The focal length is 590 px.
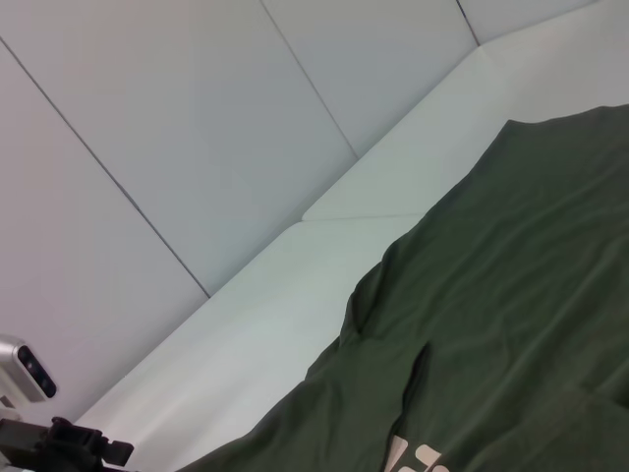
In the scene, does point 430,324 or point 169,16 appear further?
point 169,16

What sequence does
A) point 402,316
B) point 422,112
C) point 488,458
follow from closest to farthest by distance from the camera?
1. point 488,458
2. point 402,316
3. point 422,112

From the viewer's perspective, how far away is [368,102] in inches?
45.30

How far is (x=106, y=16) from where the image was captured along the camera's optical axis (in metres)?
0.899

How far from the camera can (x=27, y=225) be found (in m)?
0.859

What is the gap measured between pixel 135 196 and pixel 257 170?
0.710 ft

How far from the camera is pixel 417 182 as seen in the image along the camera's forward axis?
0.862 meters

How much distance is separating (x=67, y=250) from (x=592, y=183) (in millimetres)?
710

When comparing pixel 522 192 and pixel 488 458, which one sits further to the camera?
pixel 522 192

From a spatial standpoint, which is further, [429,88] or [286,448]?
[429,88]

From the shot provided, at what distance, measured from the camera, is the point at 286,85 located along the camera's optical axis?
3.491ft

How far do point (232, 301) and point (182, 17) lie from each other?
0.460 m

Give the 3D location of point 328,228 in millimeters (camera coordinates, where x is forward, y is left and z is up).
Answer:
(921, -13, 15)

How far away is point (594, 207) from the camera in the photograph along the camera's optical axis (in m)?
0.549

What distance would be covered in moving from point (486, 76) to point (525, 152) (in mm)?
400

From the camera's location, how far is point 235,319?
84.7 centimetres

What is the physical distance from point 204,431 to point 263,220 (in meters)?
0.479

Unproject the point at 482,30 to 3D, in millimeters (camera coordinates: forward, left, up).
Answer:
(1230, -331, 424)

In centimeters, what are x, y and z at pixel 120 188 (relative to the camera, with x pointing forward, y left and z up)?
(92.5, 30.9, 7.7)

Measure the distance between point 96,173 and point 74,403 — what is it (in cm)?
34.6

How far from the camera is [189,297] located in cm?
98.7

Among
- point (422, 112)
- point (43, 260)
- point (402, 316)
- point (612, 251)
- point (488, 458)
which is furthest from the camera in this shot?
point (422, 112)

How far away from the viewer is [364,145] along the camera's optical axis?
3.793 ft
